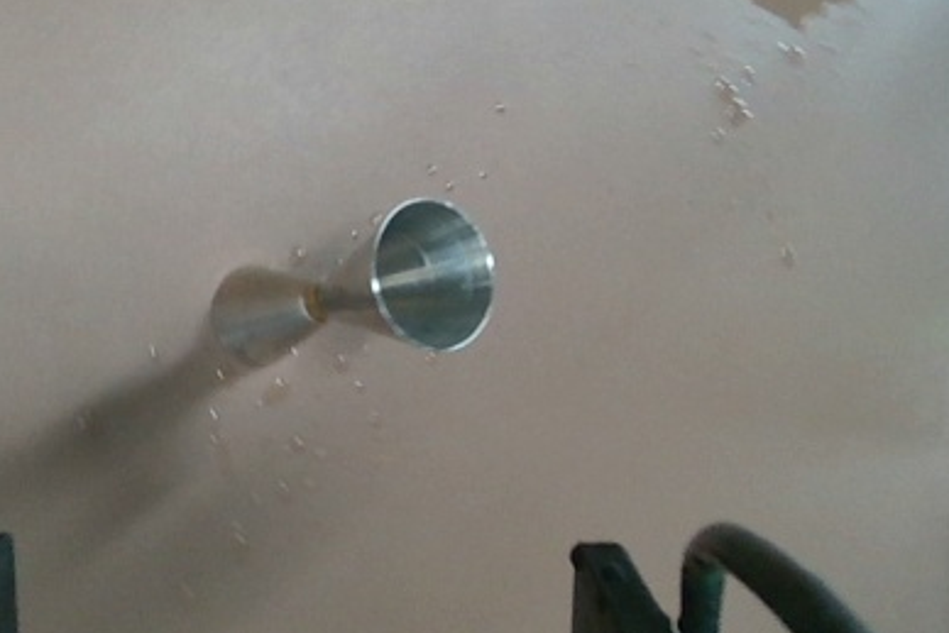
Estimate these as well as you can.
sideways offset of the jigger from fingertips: right by 3.0 centimeters
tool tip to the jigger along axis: 15.2 centimeters
